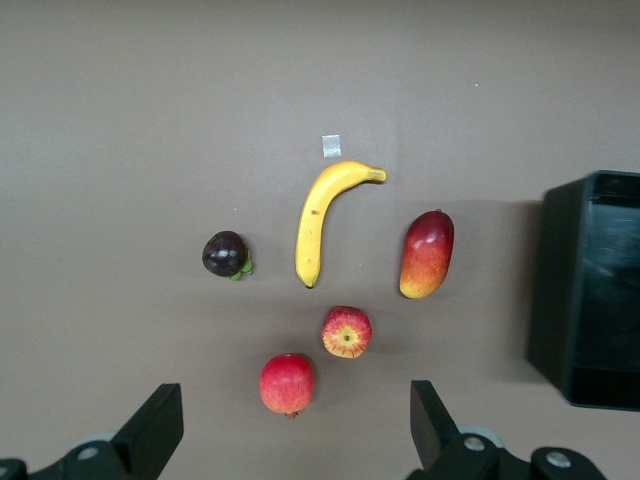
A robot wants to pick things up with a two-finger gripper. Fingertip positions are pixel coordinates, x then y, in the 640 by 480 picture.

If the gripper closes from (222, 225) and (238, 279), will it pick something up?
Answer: Yes

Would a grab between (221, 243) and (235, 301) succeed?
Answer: No

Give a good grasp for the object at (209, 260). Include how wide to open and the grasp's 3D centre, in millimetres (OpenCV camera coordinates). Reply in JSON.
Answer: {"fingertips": [[217, 225], [240, 280]], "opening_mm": 81, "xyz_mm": [-129, 12, 532]}

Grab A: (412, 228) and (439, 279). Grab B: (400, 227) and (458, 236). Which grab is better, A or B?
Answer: B

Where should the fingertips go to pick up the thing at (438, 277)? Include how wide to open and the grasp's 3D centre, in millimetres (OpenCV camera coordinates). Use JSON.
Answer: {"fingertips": [[396, 250], [455, 258]], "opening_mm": 81, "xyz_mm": [138, 14, 523]}

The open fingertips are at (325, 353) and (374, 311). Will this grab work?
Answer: Yes

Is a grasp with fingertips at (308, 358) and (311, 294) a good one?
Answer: No

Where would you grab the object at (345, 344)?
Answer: [[315, 331], [378, 326]]

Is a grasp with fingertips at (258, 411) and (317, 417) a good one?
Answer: No

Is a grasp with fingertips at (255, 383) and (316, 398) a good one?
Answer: Yes

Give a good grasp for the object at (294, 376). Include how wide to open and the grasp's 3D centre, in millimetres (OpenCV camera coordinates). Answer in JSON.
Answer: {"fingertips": [[256, 373], [318, 391]], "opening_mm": 90, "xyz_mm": [-49, 190, 532]}

